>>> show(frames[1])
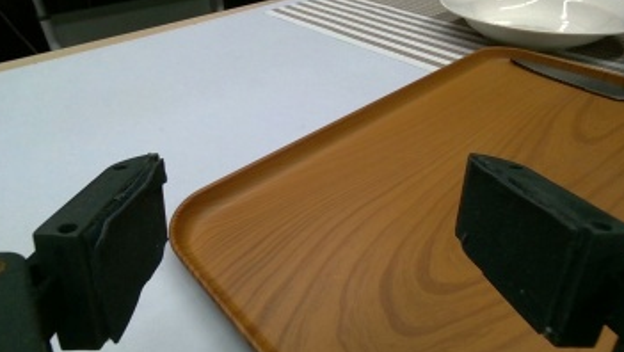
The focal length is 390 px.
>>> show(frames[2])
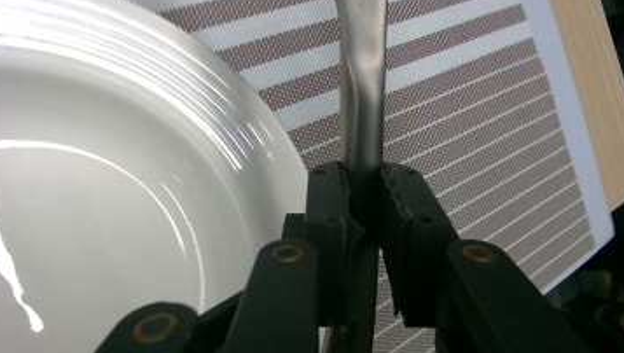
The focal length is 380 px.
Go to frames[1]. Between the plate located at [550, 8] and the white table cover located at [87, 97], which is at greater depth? The plate is farther.
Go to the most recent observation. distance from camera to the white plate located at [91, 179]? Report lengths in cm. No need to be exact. That's 15 centimetres.
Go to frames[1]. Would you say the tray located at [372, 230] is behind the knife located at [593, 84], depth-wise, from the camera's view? no
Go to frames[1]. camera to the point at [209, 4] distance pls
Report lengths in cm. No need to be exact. It's about 151 centimetres away.
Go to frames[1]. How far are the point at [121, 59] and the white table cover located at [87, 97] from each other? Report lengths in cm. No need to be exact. roughly 9 centimetres
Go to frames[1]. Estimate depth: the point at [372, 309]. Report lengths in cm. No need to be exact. About 17 centimetres from the camera.
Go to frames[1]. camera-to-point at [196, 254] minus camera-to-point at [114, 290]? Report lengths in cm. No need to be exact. It's 12 centimetres deeper.
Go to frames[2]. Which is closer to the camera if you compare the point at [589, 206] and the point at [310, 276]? the point at [310, 276]
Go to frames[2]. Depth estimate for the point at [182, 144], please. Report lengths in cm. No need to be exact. Close to 14 centimetres.
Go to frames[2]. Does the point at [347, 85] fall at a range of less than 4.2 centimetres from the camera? no
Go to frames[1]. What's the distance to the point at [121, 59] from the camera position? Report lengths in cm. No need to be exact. Depth: 42 centimetres.
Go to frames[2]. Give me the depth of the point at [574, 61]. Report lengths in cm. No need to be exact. Close to 28 centimetres.
